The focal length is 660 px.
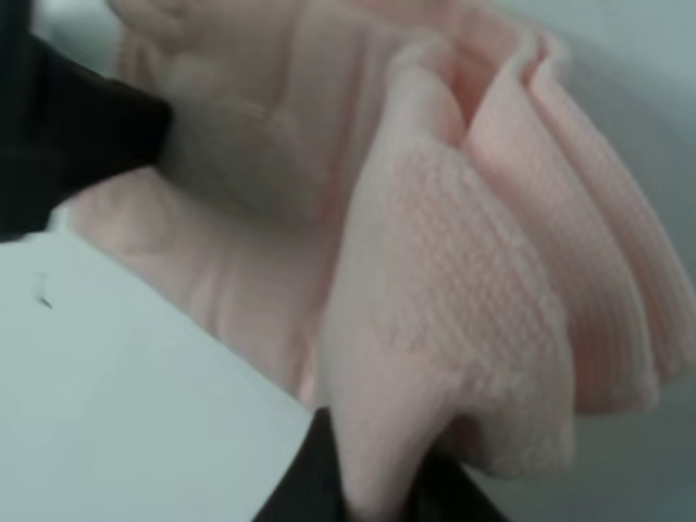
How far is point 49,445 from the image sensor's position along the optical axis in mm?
291

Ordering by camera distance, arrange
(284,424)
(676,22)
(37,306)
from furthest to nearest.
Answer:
1. (37,306)
2. (284,424)
3. (676,22)

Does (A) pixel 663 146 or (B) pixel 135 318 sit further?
(B) pixel 135 318

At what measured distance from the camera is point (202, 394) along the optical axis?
239 millimetres

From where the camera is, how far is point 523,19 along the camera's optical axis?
165 millimetres

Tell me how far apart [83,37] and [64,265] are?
0.290 ft

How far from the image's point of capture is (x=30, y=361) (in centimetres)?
28.8

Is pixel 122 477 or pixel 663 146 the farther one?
pixel 122 477

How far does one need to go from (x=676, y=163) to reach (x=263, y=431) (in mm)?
151

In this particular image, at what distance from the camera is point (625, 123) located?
158 millimetres

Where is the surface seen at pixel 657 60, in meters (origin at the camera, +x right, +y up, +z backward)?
(0.070, 0.047, -0.154)

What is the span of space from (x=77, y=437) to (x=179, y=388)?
68mm

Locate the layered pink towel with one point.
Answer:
(469, 283)

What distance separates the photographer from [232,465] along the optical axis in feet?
0.775

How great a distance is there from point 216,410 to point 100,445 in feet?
0.229

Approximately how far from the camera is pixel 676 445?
0.528 feet

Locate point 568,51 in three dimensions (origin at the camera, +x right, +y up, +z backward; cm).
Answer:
(5.2, 5.1, -16.1)

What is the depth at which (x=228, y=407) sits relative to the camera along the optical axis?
23.4 centimetres
